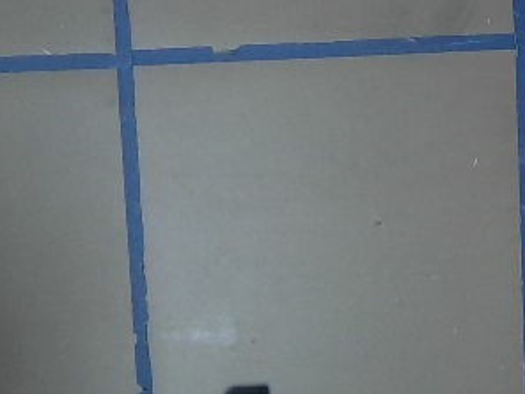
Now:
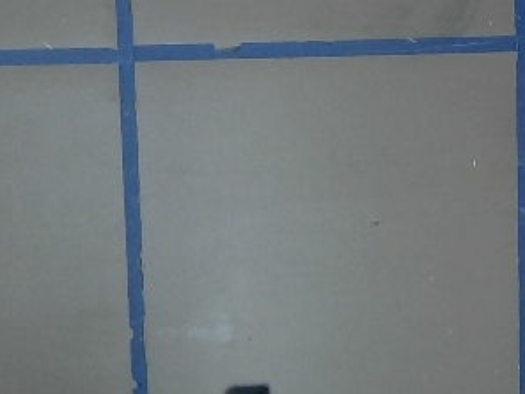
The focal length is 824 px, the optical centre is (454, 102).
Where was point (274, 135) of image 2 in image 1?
[274, 137]
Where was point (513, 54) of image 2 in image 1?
[512, 51]
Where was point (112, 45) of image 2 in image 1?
[111, 50]
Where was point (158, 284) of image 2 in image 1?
[161, 289]
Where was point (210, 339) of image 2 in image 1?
[214, 343]
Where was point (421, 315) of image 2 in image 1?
[425, 314]
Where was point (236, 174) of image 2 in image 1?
[237, 177]
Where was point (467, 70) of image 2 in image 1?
[466, 68]
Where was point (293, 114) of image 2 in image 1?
[293, 115]
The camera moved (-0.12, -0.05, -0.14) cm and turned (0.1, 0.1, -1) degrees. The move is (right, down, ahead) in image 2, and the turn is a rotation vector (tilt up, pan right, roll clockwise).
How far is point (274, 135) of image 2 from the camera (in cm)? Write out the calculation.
Match in image 1: (274, 137)
Lens distortion: small
With the camera's turn undone = (274, 137) rotated by (-0.1, -0.1, 1) degrees = (272, 135)
Shift in x = 272 - 274 = -2 px, too small to triangulate
Depth ~ 50.8 cm
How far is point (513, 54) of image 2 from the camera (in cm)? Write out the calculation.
Match in image 1: (512, 51)
Lens distortion: small
With the camera's turn undone = (512, 51) rotated by (-0.1, -0.1, 1) degrees = (511, 53)
Shift in x = 511 - 513 = -2 px, too small to triangulate
Depth ~ 50.3 cm
